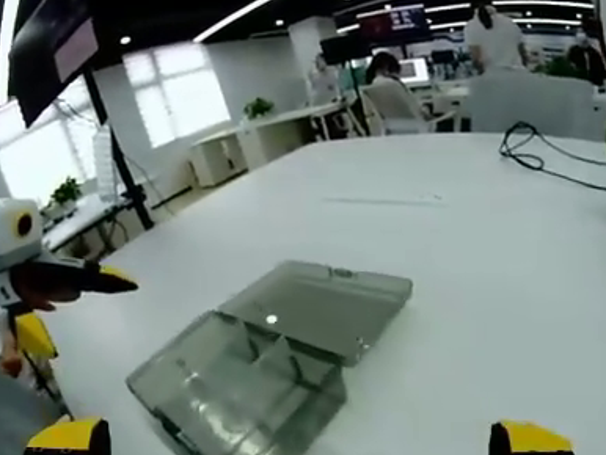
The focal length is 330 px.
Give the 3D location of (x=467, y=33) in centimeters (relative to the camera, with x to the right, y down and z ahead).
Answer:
(105.3, -132.2, 172.7)

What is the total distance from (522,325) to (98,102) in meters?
1.20

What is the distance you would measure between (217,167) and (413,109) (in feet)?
11.54

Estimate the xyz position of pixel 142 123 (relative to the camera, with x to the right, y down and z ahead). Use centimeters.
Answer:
(-239.1, -165.5, 445.3)

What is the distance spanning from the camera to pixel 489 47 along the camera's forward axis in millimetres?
1675

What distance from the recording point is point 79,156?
383.8cm

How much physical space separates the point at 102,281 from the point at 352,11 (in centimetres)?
620.3

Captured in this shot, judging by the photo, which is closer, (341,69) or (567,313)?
(567,313)

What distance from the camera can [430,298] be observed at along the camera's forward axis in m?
0.31

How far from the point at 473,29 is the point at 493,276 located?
2.12 meters

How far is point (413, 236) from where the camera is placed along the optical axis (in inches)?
17.19

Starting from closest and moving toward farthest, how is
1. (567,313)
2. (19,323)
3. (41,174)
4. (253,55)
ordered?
1. (19,323)
2. (567,313)
3. (41,174)
4. (253,55)

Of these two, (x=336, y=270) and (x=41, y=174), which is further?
(x=41, y=174)

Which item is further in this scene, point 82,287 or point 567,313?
point 82,287

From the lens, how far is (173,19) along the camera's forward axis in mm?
3927

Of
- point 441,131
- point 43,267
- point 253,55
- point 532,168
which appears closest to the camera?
point 43,267

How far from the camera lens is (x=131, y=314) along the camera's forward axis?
1.475 feet

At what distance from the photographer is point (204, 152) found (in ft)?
15.32

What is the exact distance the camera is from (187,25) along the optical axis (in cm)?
440.2

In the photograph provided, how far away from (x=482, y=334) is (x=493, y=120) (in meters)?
0.94

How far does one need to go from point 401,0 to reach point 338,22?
1.29 meters

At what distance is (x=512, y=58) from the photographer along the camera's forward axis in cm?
163.3

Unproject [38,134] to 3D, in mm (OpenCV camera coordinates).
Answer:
(-3588, -1465, 3388)
